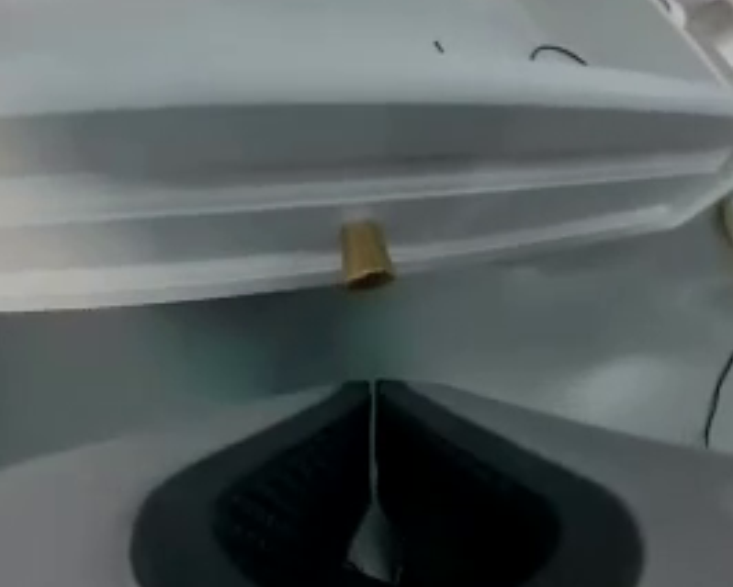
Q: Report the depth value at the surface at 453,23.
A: ~289 millimetres
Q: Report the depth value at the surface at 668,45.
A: ~241 millimetres
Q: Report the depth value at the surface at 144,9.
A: ~222 millimetres
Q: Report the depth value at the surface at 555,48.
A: ~311 millimetres
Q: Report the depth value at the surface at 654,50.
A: ~251 millimetres
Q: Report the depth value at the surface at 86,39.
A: ~206 millimetres
